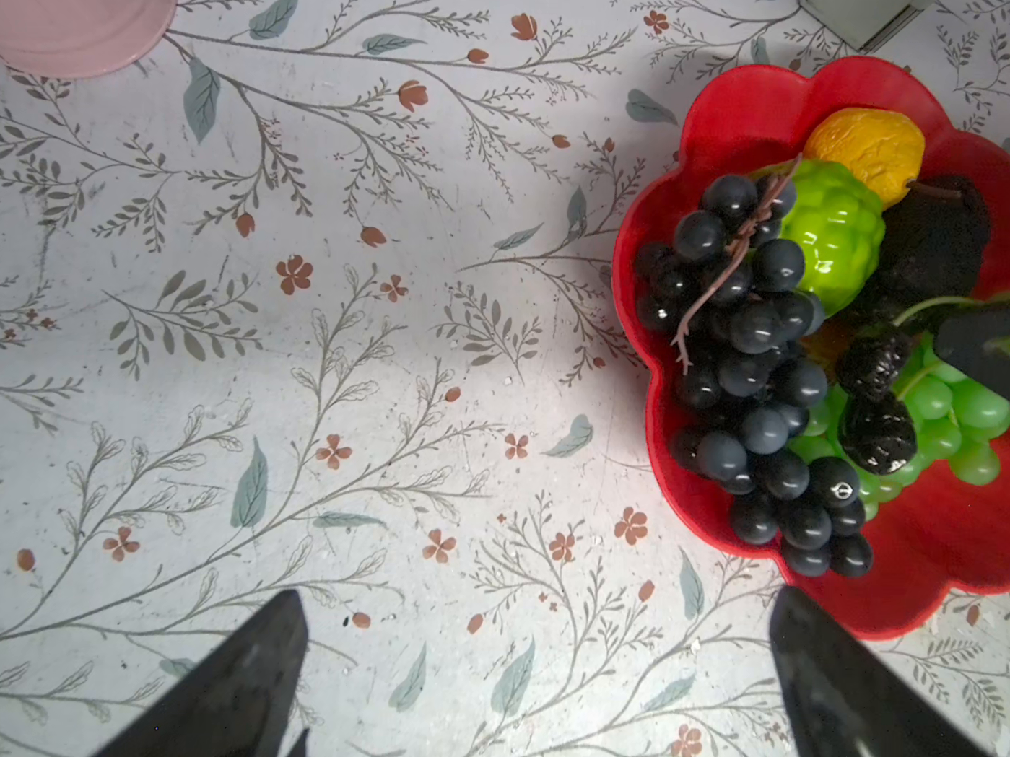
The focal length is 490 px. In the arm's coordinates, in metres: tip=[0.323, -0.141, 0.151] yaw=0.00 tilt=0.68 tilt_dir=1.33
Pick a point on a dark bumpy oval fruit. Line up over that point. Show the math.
Dark bumpy oval fruit: at (874, 429)
Going straight down, the gripper lands at: (474, 515)
Gap right in the picture ≈ 0.151 m
Gap up in the picture ≈ 0.035 m
Picture right, in the arm's axes = (cos(yaw), sin(yaw)) = (cos(0.00), sin(0.00)) = (1.000, 0.000)
Picture up, in the arm's axes = (-sin(yaw), cos(yaw)) = (0.000, 1.000)
Move = gap right × picture right + gap up × picture up = 0.151 × (1.000, 0.000) + 0.035 × (0.000, 1.000) = (0.151, 0.035) m
Goal = tip + move = (0.323, -0.141) + (0.151, 0.035) = (0.474, -0.106) m
Length of the move = √(0.151² + 0.035²) = 0.155 m
Lined up already (within 0.02 m)? 0.155 ≥ 0.02, so no
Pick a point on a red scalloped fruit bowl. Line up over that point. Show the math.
Red scalloped fruit bowl: at (961, 537)
Going straight down, the gripper lands at: (474, 515)
Gap right in the picture ≈ 0.234 m
Gap up in the picture ≈ -0.013 m
Picture right, in the arm's axes = (cos(yaw), sin(yaw)) = (cos(0.00), sin(0.00)) = (1.000, 0.000)
Picture up, in the arm's axes = (-sin(yaw), cos(yaw)) = (0.000, 1.000)
Move = gap right × picture right + gap up × picture up = 0.234 × (1.000, 0.000) + (-0.013) × (0.000, 1.000) = (0.234, -0.013) m
Goal = tip + move = (0.323, -0.141) + (0.234, -0.013) = (0.557, -0.154) m
Length of the move = √(0.234² + (-0.013)²) = 0.234 m
Lined up already (within 0.02 m)? 0.234 ≥ 0.02, so no
